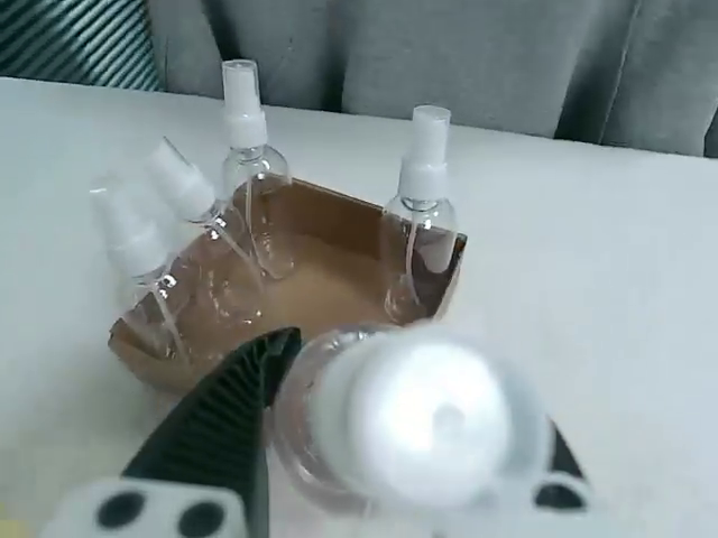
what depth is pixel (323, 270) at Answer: About 376 millimeters
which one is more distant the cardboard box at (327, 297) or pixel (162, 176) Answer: The cardboard box at (327, 297)
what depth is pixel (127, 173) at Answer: About 433 millimeters
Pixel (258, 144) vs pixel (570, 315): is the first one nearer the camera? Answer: Yes
